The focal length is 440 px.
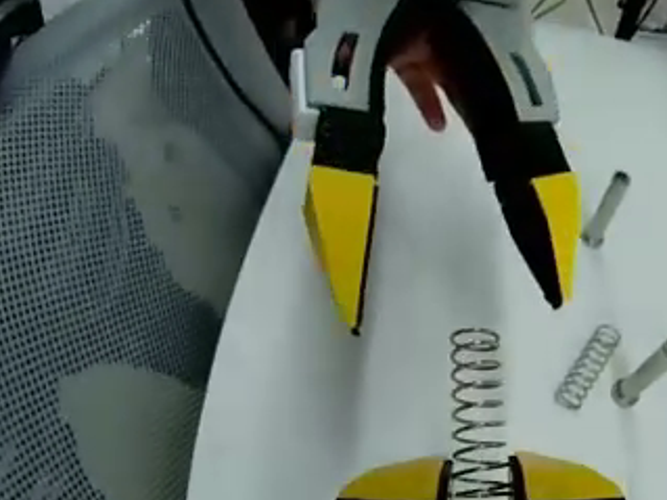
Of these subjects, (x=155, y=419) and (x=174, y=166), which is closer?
(x=155, y=419)

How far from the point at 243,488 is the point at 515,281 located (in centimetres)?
18.9

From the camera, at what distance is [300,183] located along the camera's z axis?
12.41 inches

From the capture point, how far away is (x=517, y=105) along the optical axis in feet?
0.484

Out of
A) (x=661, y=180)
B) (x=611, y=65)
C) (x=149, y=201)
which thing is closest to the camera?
(x=149, y=201)

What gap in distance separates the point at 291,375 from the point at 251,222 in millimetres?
136

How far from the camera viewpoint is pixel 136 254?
0.247m

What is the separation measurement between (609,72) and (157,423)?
0.551 meters

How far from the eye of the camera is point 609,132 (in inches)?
13.15

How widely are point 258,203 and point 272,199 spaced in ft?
0.091

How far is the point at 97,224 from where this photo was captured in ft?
0.746

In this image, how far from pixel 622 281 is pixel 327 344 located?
0.608 feet

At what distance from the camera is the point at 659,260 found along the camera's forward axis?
0.240 m

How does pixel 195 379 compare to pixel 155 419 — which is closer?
pixel 155 419

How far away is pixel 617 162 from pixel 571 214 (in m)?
0.230

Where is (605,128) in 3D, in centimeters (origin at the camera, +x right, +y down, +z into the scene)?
(24.2, -11.7, 33.9)

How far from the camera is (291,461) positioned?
0.636 ft

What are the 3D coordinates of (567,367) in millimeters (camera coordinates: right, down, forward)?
(122, 63, 205)

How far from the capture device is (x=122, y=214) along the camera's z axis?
0.792ft

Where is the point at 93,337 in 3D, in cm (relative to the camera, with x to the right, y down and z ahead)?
(-14.0, 4.6, 22.1)

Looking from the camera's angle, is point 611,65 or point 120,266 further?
point 611,65

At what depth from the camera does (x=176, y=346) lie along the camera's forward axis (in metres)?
0.261

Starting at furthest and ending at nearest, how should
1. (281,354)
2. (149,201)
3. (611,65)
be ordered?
(611,65) → (149,201) → (281,354)
